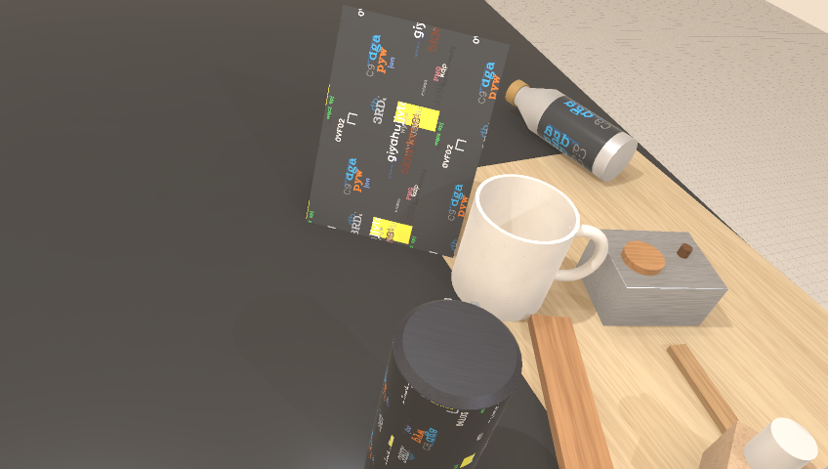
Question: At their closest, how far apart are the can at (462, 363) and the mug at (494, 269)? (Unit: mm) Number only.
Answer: 103

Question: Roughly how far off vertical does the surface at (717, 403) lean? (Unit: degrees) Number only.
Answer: 90

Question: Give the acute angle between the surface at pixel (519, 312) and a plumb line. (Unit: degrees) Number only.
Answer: 0

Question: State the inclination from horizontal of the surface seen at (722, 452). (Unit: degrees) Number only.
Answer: 90

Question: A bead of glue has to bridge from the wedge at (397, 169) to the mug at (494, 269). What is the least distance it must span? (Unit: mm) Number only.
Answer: 5

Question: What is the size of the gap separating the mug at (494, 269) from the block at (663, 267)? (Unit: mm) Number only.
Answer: 5

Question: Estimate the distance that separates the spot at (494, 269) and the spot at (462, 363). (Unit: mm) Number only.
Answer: 162

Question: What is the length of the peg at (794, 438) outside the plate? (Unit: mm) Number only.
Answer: 29

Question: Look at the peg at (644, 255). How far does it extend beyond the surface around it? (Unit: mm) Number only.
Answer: 6

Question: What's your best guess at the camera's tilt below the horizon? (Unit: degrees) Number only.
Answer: 42

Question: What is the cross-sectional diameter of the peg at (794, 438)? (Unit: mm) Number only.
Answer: 27

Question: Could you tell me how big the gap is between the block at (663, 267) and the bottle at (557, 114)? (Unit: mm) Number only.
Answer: 122

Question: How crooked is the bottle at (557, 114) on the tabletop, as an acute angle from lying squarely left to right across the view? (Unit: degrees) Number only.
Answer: 51

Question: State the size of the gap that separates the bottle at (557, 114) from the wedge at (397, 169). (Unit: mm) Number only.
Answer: 161

